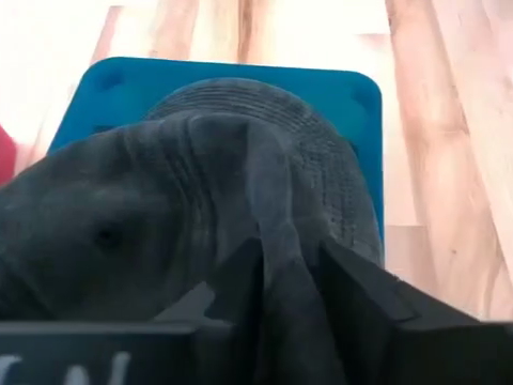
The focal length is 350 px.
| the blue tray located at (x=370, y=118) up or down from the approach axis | up |
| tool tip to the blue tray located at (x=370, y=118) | 5.5in |
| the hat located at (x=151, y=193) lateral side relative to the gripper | left |
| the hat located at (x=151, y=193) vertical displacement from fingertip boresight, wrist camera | 0.6in up |
